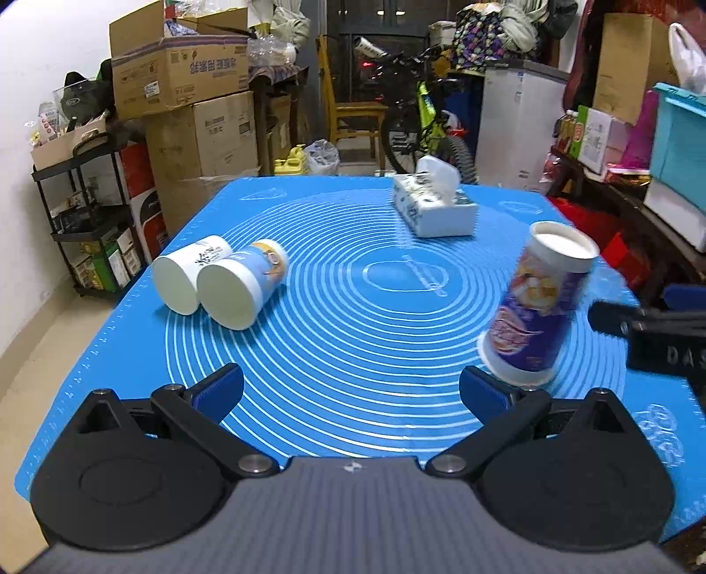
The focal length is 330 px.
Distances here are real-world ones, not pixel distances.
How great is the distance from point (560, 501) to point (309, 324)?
0.278 meters

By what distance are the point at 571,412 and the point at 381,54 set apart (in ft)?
5.204

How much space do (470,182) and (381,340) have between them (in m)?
0.640

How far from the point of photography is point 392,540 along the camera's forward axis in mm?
40

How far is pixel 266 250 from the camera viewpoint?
31.5 cm

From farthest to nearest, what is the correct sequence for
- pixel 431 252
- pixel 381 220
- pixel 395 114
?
pixel 395 114 > pixel 381 220 > pixel 431 252

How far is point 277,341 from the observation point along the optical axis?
0.290 metres

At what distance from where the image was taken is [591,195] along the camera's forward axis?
1.003m

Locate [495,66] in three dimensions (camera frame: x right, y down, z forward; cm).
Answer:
(76.6, -120.4, 137.0)

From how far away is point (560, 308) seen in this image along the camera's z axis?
203 millimetres

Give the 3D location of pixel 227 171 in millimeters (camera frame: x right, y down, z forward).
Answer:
(-444, -415, 1053)

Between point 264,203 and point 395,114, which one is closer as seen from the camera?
point 264,203

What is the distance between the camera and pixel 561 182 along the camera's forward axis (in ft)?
3.493

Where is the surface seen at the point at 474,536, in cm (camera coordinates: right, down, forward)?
(1.9, 3.9, 3.9)

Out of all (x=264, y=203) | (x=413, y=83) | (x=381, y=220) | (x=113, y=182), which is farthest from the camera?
(x=413, y=83)

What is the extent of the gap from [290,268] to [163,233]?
99.0 centimetres

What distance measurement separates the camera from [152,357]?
0.870 ft

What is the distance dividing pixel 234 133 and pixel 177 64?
0.385 m

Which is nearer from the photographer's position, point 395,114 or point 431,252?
point 431,252

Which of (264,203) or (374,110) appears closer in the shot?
(264,203)

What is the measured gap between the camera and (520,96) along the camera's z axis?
45.42 inches

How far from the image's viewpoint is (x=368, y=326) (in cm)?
30.6

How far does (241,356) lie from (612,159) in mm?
1134
